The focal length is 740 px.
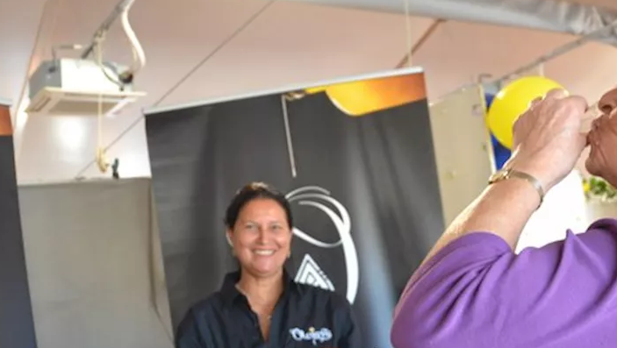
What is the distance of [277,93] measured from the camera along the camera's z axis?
129 inches

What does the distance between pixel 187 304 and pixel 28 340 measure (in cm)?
63

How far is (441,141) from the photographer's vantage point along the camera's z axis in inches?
172

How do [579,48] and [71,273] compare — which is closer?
[71,273]

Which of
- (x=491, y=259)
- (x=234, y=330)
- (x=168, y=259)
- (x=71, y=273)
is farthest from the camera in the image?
(x=71, y=273)

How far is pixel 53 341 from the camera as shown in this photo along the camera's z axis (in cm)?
396

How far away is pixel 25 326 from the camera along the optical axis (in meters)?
2.76

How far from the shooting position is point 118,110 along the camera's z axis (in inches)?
201

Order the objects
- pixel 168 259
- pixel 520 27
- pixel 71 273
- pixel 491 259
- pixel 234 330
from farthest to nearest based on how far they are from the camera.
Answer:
pixel 520 27 → pixel 71 273 → pixel 168 259 → pixel 234 330 → pixel 491 259

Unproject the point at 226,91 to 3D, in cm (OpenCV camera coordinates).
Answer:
(-64, -66, 619)

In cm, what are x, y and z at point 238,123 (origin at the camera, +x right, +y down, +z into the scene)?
(-29, -21, 327)

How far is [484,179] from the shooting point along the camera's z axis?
399cm

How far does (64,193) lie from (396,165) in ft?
6.09

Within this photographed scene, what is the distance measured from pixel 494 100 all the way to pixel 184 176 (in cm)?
162

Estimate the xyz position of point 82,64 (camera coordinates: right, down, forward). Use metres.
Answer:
(-1.25, -0.61, 4.43)

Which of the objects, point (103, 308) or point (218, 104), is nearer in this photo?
point (218, 104)

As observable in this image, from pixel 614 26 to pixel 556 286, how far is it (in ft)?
17.1

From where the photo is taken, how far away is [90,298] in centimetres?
407

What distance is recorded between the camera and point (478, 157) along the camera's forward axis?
408cm

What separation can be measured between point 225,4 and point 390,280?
297 cm

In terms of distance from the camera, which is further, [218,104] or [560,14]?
[560,14]

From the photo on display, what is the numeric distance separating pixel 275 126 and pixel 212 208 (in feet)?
1.44

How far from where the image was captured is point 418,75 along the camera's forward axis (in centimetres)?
337
